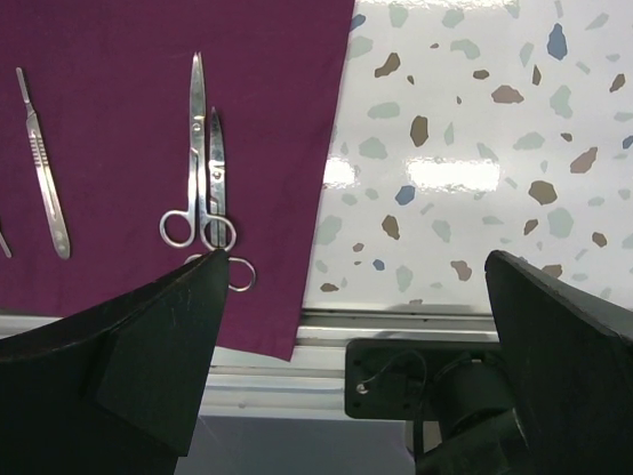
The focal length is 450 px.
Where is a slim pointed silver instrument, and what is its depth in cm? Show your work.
Pixel: (58, 232)
Endpoints: (17, 68), (65, 258)
Apparent size = sqrt((65 - 17)^2 + (258 - 68)^2) = 196 px
Actual size: about 13.6 cm
Depth = focal length * actual size / apparent size = 450 * 13.6 / 196 = 31.2 cm
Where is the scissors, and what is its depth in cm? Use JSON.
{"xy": [223, 235], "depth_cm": 32.4}
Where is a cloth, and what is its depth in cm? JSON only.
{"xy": [104, 11], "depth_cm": 28.1}
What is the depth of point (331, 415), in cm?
37.3
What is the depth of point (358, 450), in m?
0.385
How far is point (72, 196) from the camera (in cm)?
31.9
